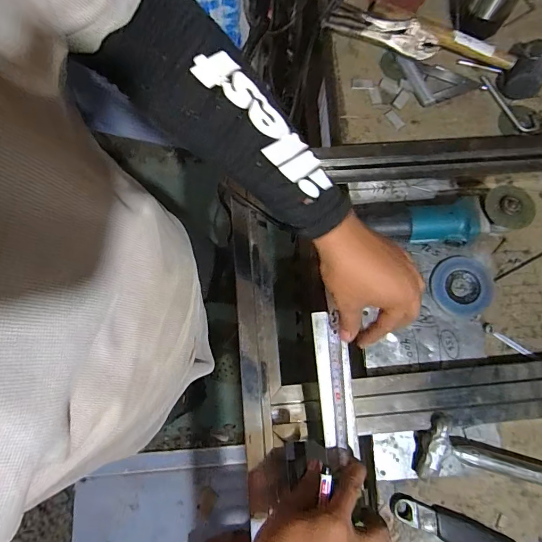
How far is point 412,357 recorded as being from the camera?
1.933ft

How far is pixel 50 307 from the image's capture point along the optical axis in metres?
0.184

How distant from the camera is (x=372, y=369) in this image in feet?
1.904

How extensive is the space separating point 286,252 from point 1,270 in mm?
1282

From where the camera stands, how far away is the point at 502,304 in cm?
61.8

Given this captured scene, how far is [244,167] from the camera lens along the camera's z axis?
340 millimetres

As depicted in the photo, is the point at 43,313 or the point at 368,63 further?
the point at 368,63

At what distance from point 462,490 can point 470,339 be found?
0.709 feet

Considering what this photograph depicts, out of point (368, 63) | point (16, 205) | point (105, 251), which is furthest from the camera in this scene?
point (368, 63)

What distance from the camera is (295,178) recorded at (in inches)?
13.16

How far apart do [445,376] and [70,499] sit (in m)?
1.258

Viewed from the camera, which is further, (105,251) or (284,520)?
(284,520)

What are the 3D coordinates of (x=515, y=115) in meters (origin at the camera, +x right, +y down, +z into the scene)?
(0.450, -0.287, 0.705)

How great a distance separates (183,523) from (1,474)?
1232 mm

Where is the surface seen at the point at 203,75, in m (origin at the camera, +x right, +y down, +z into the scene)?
(-0.053, -0.153, 0.300)

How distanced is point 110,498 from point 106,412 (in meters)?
1.205

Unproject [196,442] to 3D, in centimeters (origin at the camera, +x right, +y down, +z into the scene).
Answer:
(-24.9, 57.3, 127.9)

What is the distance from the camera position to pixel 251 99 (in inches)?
12.36

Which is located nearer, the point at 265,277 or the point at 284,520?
the point at 284,520

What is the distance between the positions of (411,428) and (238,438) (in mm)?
872

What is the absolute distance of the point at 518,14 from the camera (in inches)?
30.71

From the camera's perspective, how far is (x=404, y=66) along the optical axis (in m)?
0.715

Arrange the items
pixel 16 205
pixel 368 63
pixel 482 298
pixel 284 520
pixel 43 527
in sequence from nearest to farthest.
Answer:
1. pixel 16 205
2. pixel 284 520
3. pixel 482 298
4. pixel 368 63
5. pixel 43 527
